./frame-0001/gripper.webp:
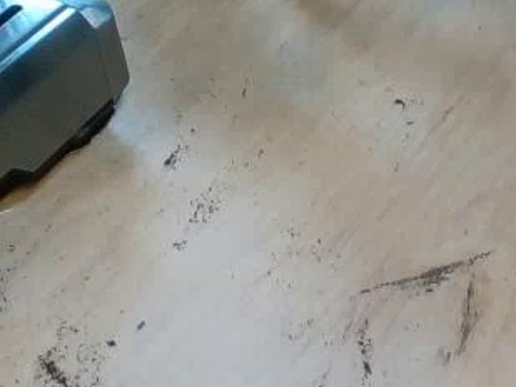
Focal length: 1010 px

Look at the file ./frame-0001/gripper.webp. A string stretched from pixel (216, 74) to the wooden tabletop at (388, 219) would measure 12 cm.
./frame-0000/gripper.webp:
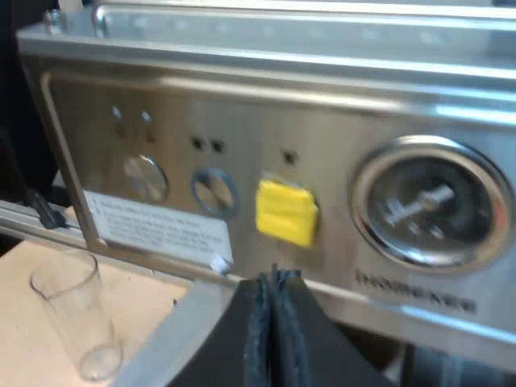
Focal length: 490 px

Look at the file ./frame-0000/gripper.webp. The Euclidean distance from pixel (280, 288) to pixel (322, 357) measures 3 cm.
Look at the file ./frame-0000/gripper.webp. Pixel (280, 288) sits 11 cm from the camera.
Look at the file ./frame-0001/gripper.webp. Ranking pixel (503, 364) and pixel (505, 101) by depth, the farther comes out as pixel (505, 101).
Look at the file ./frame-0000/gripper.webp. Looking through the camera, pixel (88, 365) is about 43 cm away.
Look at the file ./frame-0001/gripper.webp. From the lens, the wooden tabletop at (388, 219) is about 43 cm away.
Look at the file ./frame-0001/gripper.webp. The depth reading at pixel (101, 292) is 38 cm.
